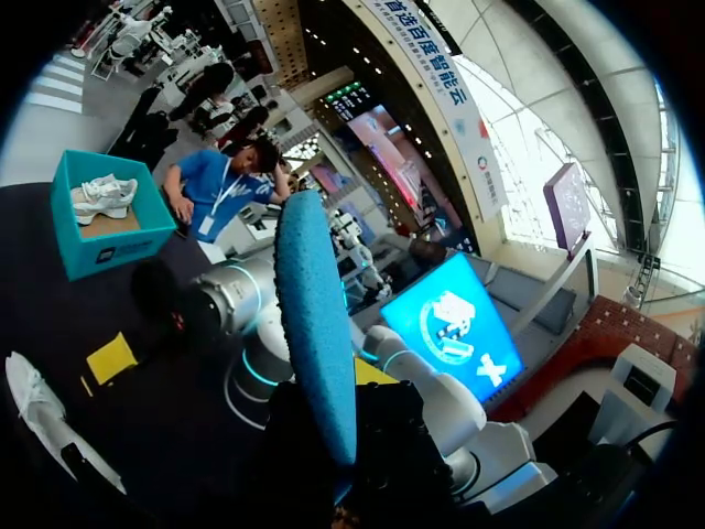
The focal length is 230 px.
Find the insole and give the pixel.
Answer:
(314,320)

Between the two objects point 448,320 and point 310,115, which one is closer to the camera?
point 448,320

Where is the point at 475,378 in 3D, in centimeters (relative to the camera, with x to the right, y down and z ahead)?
(85.4, 74.2, 130.5)

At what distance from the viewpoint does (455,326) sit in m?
1.352

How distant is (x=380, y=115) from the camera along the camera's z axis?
5172mm

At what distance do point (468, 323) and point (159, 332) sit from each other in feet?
5.043

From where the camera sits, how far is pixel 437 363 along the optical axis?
1350mm

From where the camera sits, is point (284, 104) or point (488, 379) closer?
point (488, 379)

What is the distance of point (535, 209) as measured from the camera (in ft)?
13.394

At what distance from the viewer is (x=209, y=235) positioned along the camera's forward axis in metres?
1.223

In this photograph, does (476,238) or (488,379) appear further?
(476,238)

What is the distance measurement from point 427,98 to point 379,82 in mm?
1561

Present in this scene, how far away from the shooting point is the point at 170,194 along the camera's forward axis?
0.782 m

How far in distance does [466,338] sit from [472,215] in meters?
4.902

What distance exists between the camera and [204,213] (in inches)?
44.19

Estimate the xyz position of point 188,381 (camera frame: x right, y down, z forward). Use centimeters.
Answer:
(-41.7, 28.9, 44.4)

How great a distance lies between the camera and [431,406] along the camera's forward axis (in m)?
0.266

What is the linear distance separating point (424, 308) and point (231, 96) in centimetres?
659.5
